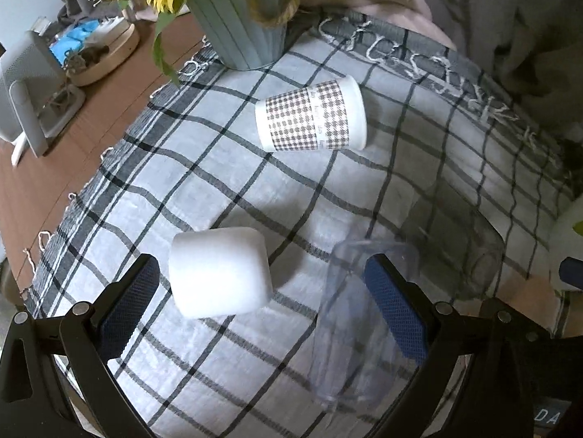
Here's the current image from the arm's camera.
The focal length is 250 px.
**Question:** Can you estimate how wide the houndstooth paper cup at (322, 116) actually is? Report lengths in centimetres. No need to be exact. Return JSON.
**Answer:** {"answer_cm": 6}

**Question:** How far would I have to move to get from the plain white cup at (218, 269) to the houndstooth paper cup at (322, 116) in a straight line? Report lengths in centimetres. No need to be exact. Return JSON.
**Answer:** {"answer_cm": 14}

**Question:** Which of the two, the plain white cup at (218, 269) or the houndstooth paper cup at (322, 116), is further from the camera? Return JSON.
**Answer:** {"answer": "houndstooth paper cup"}

